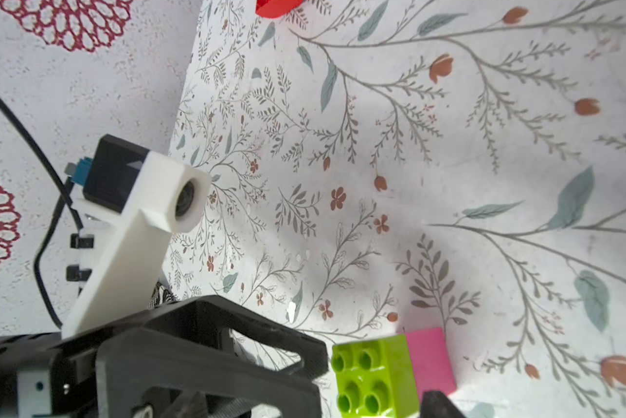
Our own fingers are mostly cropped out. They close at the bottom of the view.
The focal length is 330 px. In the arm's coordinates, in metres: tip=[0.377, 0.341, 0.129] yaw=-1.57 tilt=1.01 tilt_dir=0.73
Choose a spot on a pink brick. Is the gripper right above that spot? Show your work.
Pink brick: pixel (430, 361)
Where the gripper would land: (469, 365)
Error right in the picture ~ -0.011 m
Error up in the picture ~ 0.002 m
Picture right, in the arm's axes = (cos(yaw), sin(yaw)) = (cos(-1.57), sin(-1.57)) = (0.001, -1.000)
Picture up, in the arm's axes = (-sin(yaw), cos(yaw)) = (1.000, 0.001)
Move = error right * picture right + error up * picture up = -0.011 * (0.001, -1.000) + 0.002 * (1.000, 0.001) = (0.002, 0.011) m
New position = tip + move = (0.377, 0.341) + (0.002, 0.011) = (0.379, 0.352) m
Distance to move = sqrt(0.002**2 + 0.011**2) = 0.011 m
Lined up (within 0.02 m)? 0.011 < 0.02, so yes
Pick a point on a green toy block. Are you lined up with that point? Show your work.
Green toy block: pixel (372, 366)
Where the gripper would land: (469, 365)
Error right in the picture ~ -0.019 m
Error up in the picture ~ 0.004 m
Picture right, in the arm's axes = (cos(yaw), sin(yaw)) = (cos(-1.57), sin(-1.57)) = (0.001, -1.000)
Picture up, in the arm's axes = (-sin(yaw), cos(yaw)) = (1.000, 0.001)
Move = error right * picture right + error up * picture up = -0.019 * (0.001, -1.000) + 0.004 * (1.000, 0.001) = (0.004, 0.019) m
New position = tip + move = (0.377, 0.341) + (0.004, 0.019) = (0.381, 0.360) m
Distance to move = sqrt(0.004**2 + 0.019**2) = 0.019 m
Lined up (within 0.02 m)? 0.019 < 0.02, so yes
